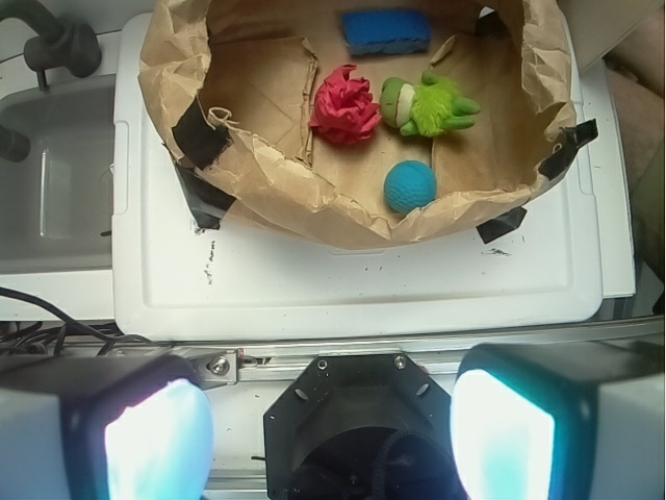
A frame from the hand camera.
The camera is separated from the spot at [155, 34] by 189 millimetres.
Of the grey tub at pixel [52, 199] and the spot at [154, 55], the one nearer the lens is the spot at [154, 55].
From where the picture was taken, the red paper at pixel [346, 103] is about 245 millimetres away.
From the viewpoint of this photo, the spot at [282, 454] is 258 millimetres away.
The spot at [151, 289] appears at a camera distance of 287 millimetres.
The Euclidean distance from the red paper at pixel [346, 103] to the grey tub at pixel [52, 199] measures 344 millimetres.
